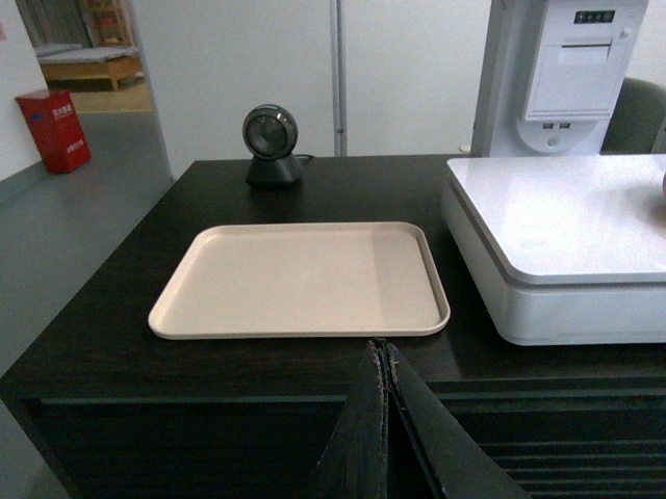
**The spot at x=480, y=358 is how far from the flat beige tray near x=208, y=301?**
28 centimeters or so.

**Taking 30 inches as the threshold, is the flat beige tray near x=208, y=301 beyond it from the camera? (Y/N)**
N.

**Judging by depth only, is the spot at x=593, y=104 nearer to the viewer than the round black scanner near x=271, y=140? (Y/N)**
Y.

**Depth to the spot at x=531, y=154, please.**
It's about 63 centimeters away.

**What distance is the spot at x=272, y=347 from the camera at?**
Looks like 40 centimeters.

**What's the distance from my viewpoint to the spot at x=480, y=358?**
37 centimeters from the camera.

